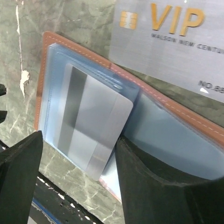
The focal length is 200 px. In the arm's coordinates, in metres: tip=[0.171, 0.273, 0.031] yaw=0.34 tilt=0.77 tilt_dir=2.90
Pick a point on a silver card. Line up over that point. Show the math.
Silver card: at (94, 126)
Going straight down, the gripper lands at: (86, 130)
Offset right in the image ~ 0.007 m
Offset up in the image ~ 0.007 m
Image right, in the arm's axes = (cos(yaw), sin(yaw)) = (cos(0.34), sin(0.34)) = (0.943, 0.333)
Image up, in the arm's axes = (-sin(yaw), cos(yaw)) = (-0.333, 0.943)
Move = offset right * image right + offset up * image up = 0.007 * (0.943, 0.333) + 0.007 * (-0.333, 0.943) = (0.004, 0.009) m
Target = tip + move = (0.171, 0.273) + (0.004, 0.009) = (0.175, 0.282) m
Length of the move = sqrt(0.004**2 + 0.009**2) = 0.010 m
Lined up to begin with (within 0.02 m)? 0.010 < 0.02, so yes
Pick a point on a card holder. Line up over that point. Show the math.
Card holder: at (173, 140)
Going straight down, the gripper lands at: (86, 130)
Offset right in the image ~ 0.061 m
Offset up in the image ~ 0.012 m, after correcting for the viewing angle (in raw pixels, the point is below the landing spot)
Image right, in the arm's axes = (cos(yaw), sin(yaw)) = (cos(0.34), sin(0.34)) = (0.943, 0.333)
Image up, in the arm's axes = (-sin(yaw), cos(yaw)) = (-0.333, 0.943)
Move = offset right * image right + offset up * image up = 0.061 * (0.943, 0.333) + 0.012 * (-0.333, 0.943) = (0.054, 0.032) m
Target = tip + move = (0.171, 0.273) + (0.054, 0.032) = (0.225, 0.305) m
Length of the move = sqrt(0.054**2 + 0.032**2) = 0.063 m
Lined up to begin with (within 0.02 m)? 0.063 >= 0.02, so no
